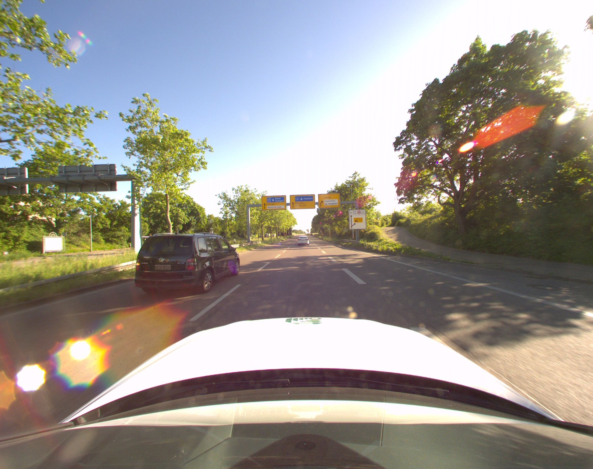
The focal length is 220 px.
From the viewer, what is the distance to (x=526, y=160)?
9433 millimetres

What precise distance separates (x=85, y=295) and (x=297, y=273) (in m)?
6.47

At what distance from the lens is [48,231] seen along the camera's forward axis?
32.0 meters

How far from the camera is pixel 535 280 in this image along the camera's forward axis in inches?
281

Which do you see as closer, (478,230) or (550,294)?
(550,294)

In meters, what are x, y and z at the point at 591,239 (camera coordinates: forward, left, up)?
(9.44, -12.37, -0.27)

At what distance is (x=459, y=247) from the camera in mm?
15535

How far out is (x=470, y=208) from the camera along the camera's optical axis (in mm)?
16820

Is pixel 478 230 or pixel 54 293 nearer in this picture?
pixel 54 293

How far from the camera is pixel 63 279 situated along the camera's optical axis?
6331mm

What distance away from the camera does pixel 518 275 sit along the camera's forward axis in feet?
26.7

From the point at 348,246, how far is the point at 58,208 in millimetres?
43409

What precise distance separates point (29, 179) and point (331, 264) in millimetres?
22280

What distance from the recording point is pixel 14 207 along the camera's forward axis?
101ft

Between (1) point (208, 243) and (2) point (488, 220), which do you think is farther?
(2) point (488, 220)

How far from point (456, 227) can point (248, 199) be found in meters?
30.7

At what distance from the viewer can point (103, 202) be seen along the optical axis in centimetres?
3980

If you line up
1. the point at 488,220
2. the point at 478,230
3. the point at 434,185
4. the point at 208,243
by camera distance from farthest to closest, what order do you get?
the point at 434,185
the point at 478,230
the point at 488,220
the point at 208,243

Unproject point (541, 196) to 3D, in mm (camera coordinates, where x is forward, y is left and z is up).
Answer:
(14035, -15236, 2290)

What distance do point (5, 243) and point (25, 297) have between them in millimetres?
38744

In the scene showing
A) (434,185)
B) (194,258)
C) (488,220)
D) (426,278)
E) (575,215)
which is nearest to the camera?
(194,258)

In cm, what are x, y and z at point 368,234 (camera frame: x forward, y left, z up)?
(2796, -851, -20)

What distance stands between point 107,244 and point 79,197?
11.7 m
